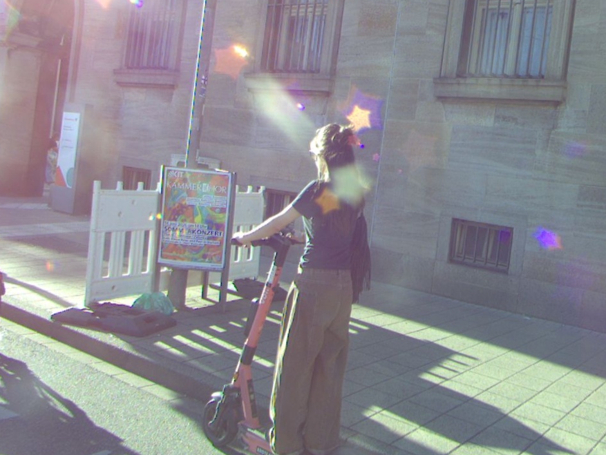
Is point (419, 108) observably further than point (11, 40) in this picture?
No

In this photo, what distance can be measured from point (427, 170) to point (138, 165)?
230 inches

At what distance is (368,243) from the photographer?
324 cm

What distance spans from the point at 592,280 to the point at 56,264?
6232mm

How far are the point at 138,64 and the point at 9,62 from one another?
14.8 feet

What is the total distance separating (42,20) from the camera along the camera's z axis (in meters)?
15.2

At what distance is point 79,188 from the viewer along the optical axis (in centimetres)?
1229

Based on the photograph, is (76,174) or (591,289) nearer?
(591,289)

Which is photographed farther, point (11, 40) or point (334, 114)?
point (11, 40)

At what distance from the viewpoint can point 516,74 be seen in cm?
701

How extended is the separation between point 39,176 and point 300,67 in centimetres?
903

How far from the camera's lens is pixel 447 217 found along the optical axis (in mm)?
7618

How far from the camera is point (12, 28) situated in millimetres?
14837

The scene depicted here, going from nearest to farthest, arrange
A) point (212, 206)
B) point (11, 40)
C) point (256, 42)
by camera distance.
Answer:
point (212, 206), point (256, 42), point (11, 40)

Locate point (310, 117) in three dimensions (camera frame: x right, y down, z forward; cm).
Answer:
(13, -150, 913)

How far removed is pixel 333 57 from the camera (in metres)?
8.82

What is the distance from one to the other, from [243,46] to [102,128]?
149 inches

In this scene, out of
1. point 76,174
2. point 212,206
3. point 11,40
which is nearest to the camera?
point 212,206

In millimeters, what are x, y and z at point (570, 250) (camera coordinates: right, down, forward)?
(2923, 253, 6587)

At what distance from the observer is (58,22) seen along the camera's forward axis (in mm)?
15658

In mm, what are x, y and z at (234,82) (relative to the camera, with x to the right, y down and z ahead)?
(-1024, -2173, 10188)

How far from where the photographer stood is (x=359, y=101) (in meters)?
8.55

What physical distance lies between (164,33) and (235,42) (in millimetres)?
1961
